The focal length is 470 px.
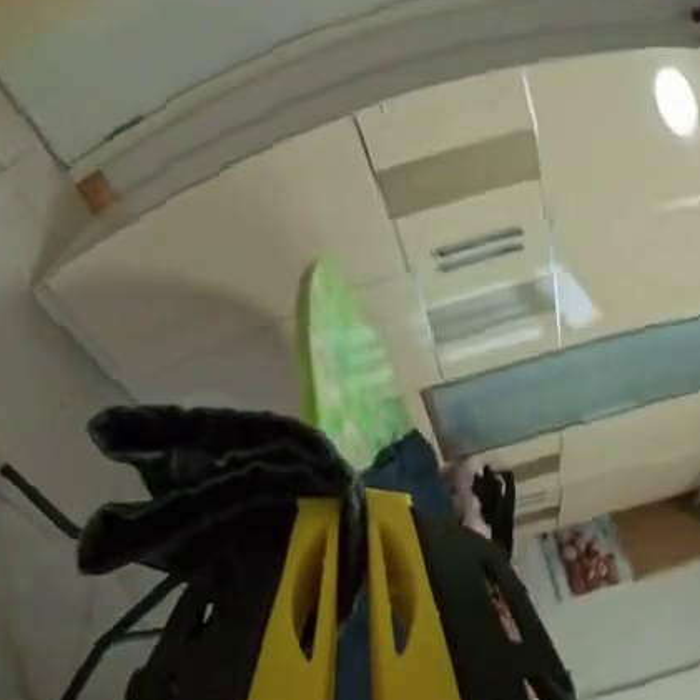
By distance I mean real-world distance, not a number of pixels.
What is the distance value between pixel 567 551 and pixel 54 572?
2776mm

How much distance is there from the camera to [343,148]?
1.054m

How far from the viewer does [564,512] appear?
237.2 cm

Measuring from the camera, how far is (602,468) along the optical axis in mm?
2093

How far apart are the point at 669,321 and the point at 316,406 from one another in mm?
1577

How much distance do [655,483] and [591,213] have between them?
6.133 feet

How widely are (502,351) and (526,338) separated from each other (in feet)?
0.291

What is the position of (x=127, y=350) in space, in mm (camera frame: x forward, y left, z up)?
(1312, 654, 29)

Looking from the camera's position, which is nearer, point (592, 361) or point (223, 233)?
point (223, 233)

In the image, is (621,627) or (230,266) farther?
(621,627)

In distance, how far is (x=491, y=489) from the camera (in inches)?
68.90

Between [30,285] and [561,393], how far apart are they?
1809 millimetres

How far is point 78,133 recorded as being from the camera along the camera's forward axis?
145.6 centimetres

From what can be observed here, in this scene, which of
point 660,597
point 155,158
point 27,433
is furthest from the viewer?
point 660,597

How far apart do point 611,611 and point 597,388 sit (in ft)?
5.119

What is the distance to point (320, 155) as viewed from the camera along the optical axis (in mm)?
1058

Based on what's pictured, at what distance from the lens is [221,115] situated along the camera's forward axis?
1506mm

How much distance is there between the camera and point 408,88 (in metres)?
1.005

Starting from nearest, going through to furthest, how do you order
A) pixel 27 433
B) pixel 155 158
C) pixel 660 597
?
pixel 27 433
pixel 155 158
pixel 660 597

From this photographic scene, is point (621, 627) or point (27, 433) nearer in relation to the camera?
point (27, 433)

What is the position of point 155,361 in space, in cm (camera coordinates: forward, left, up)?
(135.6, 58.3, -1.2)

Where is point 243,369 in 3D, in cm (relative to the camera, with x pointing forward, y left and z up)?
(143.3, 32.6, -5.3)

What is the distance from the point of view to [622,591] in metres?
2.264
